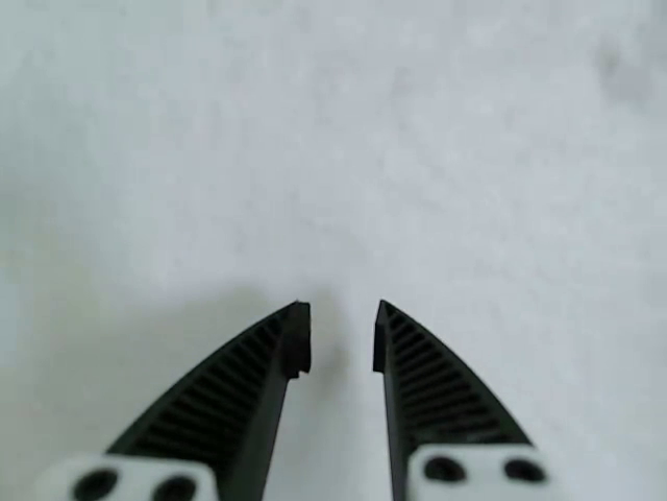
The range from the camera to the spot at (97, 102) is 6 inches.
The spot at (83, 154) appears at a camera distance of 6 inches.
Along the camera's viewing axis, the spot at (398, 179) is 6 inches out.
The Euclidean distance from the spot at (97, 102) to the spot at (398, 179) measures 4 inches.
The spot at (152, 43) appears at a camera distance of 6 inches.
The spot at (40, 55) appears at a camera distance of 6 inches.
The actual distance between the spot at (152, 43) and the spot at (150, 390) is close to 5 inches.
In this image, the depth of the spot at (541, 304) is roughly 6 inches.
